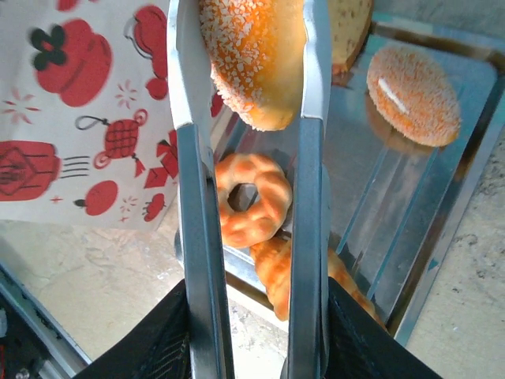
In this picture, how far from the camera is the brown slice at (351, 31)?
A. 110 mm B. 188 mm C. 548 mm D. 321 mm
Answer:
D
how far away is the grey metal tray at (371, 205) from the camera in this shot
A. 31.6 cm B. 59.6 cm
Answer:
A
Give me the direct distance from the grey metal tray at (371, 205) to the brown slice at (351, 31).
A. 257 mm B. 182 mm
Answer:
B
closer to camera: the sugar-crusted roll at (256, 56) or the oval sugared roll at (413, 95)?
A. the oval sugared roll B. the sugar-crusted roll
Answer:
B
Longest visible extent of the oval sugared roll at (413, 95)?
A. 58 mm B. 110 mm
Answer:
B
